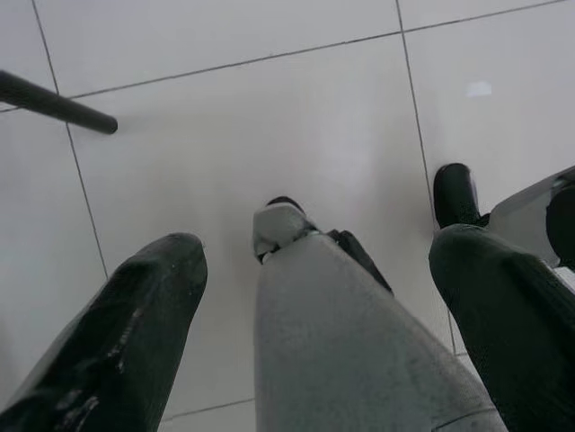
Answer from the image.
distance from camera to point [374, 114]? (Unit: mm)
603 mm
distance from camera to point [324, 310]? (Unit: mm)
146 mm
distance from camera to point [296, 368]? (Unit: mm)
126 mm
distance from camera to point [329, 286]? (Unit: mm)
163 mm
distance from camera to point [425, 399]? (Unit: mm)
99 mm
